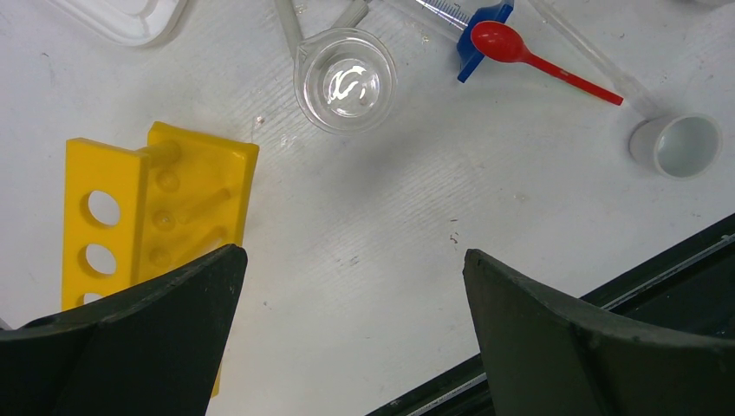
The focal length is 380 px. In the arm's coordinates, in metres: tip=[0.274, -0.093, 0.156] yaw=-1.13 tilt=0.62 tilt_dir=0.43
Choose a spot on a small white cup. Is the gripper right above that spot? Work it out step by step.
Small white cup: at (677, 140)
Going straight down, the gripper lands at: (358, 183)
Gap right in the picture: about 0.230 m
Gap up in the picture: about 0.037 m
Picture right, in the arm's axes = (cos(yaw), sin(yaw)) = (cos(-1.13), sin(-1.13)) = (0.427, -0.904)
Picture up, in the arm's axes = (-sin(yaw), cos(yaw)) = (0.904, 0.427)
Move = gap right * picture right + gap up * picture up = 0.230 * (0.427, -0.904) + 0.037 * (0.904, 0.427) = (0.132, -0.192) m
New position = tip + move = (0.274, -0.093) + (0.132, -0.192) = (0.406, -0.285) m
Distance to move = sqrt(0.132^2 + (-0.192)^2) = 0.233 m
Lined up (within 0.02 m)? 0.233 >= 0.02, so no
